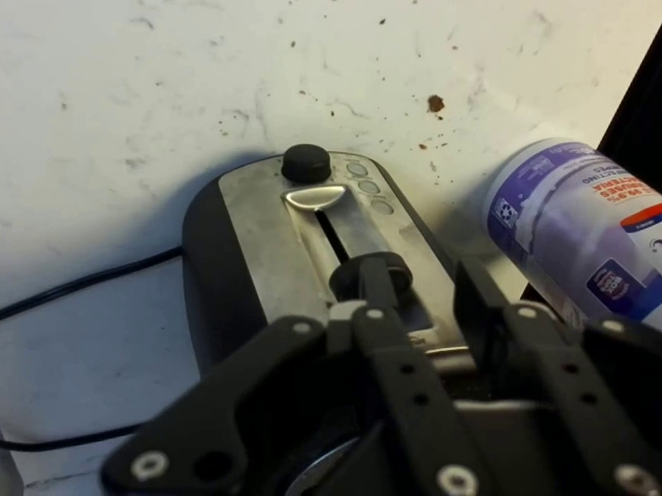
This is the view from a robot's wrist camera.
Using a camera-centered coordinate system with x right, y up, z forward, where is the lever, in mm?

(5, -13, 228)

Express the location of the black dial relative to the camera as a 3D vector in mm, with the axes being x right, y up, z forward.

(-16, 48, 285)

